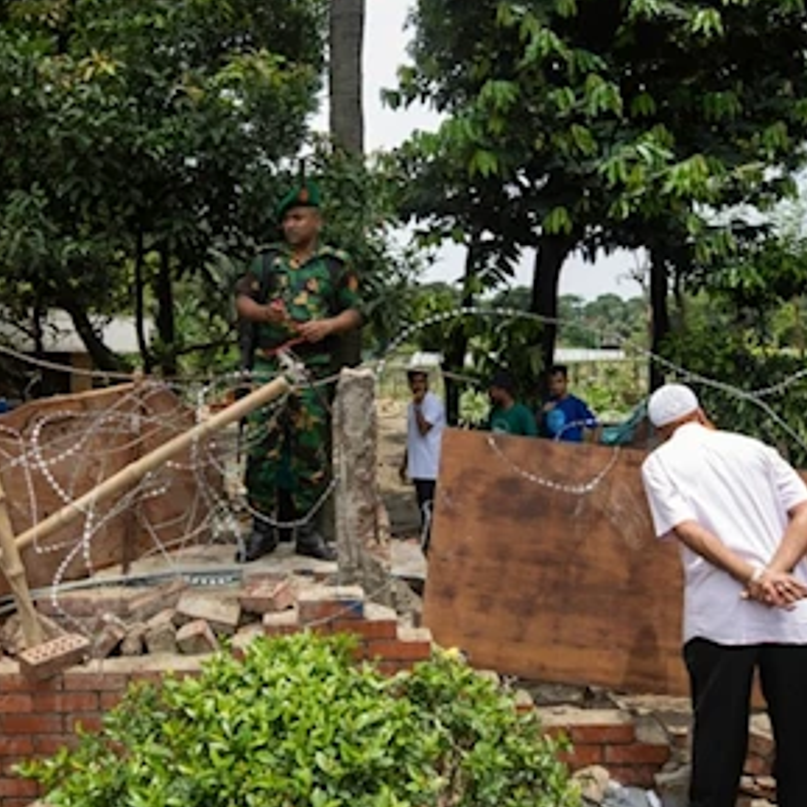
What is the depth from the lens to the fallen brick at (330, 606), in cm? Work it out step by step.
Edges: (296, 608), (364, 598)
Real span across the line of sight ≈ 26.8 cm
Apparent span = √((364 - 296)² + (608 - 598)²) = 69 px
Focal length ≈ 1150 px
Depth = focal length · real span / apparent span = 1150 · 26.8 / 69 = 446.7 cm
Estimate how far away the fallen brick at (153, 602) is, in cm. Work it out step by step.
Edges: (128, 611), (187, 586)
Real span across the line of sight ≈ 27.9 cm
Apparent span = √((187 - 128)² + (611 - 586)²) = 64 px
Depth = focal length · real span / apparent span = 1150 · 27.9 / 64 = 501.3 cm
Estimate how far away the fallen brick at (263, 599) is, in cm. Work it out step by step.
Edges: (236, 598), (295, 595)
Real span across the line of sight ≈ 24.5 cm
Apparent span = √((295 - 236)² + (598 - 595)²) = 59 px
Depth = focal length · real span / apparent span = 1150 · 24.5 / 59 = 477.5 cm
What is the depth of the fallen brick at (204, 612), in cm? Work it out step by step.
Edges: (179, 598), (239, 623)
Real span across the line of sight ≈ 27.2 cm
Apparent span = √((239 - 179)² + (623 - 598)²) = 65 px
Depth = focal length · real span / apparent span = 1150 · 27.2 / 65 = 481.2 cm
